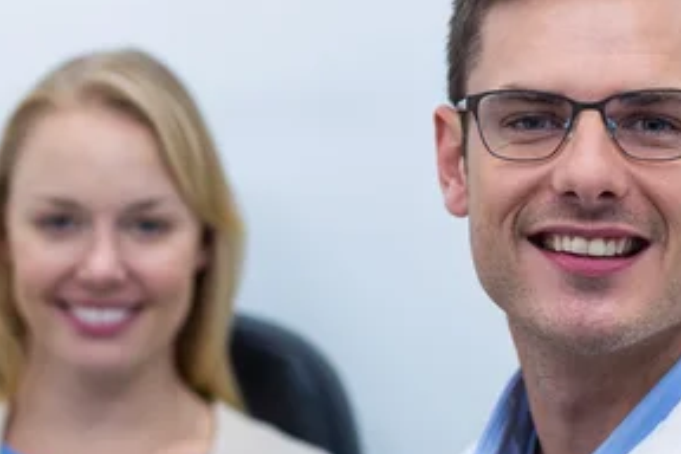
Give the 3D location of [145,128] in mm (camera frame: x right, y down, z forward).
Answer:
(-176, -88, 1875)

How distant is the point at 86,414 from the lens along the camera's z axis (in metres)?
1.94

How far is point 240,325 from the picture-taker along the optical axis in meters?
2.08

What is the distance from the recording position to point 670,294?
3.52ft

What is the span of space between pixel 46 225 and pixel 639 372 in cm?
89

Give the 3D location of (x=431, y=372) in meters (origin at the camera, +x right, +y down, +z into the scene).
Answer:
(0.10, 0.16, 2.21)

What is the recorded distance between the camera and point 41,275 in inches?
74.3

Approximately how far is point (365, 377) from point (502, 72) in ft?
3.81

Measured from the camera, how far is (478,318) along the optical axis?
218cm

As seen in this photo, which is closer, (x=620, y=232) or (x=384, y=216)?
(x=620, y=232)

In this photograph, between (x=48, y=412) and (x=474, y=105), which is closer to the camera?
(x=474, y=105)

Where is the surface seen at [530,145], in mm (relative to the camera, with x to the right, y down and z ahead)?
(99, -43, 1078)

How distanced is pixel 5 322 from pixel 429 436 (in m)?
0.50

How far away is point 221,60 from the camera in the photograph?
7.15 feet

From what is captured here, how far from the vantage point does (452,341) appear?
220cm

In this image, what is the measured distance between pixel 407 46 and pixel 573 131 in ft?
3.59

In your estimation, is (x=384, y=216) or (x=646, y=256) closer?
(x=646, y=256)

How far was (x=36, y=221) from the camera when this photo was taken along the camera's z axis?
6.23ft

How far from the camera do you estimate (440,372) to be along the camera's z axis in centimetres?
221

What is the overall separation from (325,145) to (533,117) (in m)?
1.10

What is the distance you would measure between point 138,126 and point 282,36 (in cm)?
33
